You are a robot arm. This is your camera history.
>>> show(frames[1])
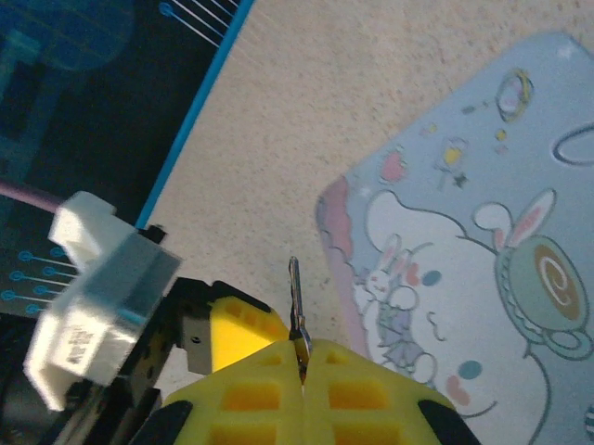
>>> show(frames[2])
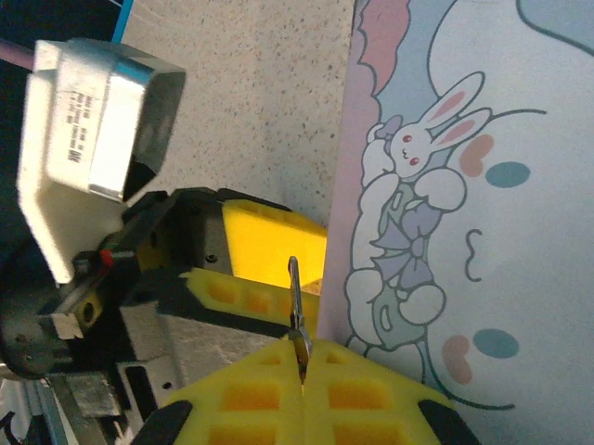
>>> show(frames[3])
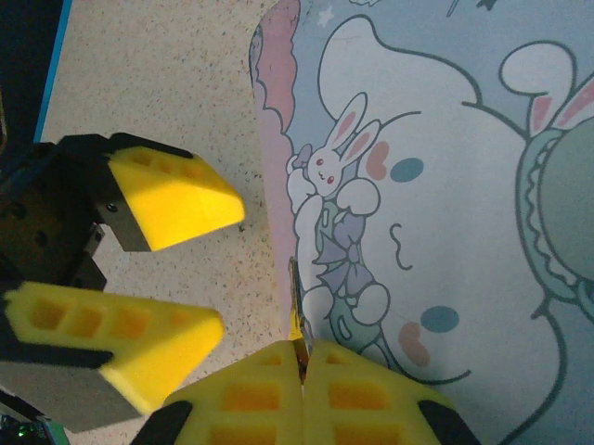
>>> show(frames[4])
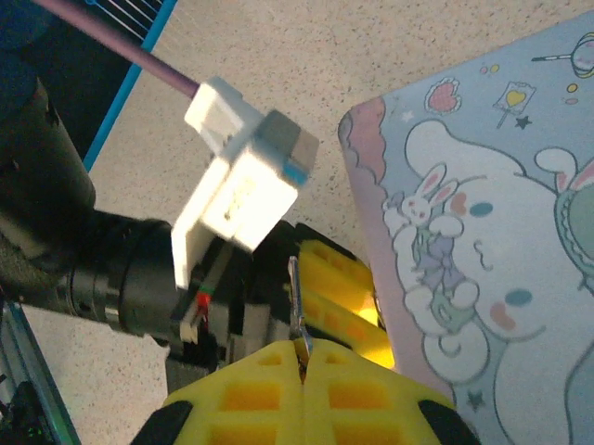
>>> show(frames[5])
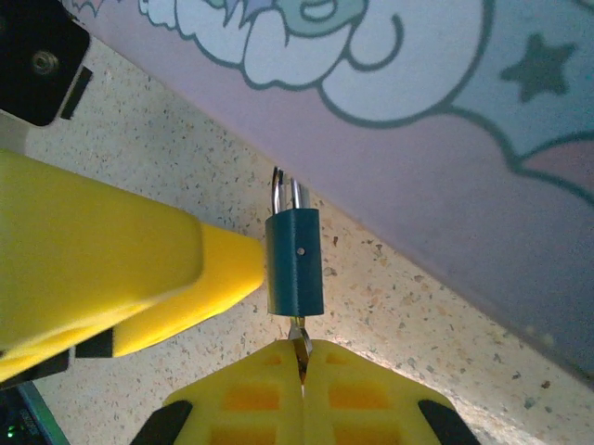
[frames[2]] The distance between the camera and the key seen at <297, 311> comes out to 10.1 centimetres.
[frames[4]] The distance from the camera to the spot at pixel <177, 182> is 42.9 centimetres.
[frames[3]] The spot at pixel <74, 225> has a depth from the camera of 16.8 centimetres.
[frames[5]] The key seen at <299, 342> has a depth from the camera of 8.7 centimetres.
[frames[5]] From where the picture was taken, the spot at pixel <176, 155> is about 20.1 centimetres away.
